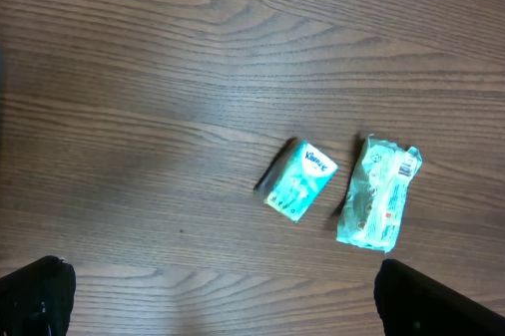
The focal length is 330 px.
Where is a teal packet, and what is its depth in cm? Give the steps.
Position in the image: (387, 166)
Endpoints: (362, 246), (395, 144)
Span in pixels = √((395 − 362)² + (246 − 144)²) = 107 px
True span ≈ 11.5 cm
Depth = focal length × true span / span in pixels = 330 × 11.5 / 107 = 35.5 cm
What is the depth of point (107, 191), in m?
0.325
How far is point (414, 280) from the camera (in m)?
0.078
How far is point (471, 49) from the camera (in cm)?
36.4
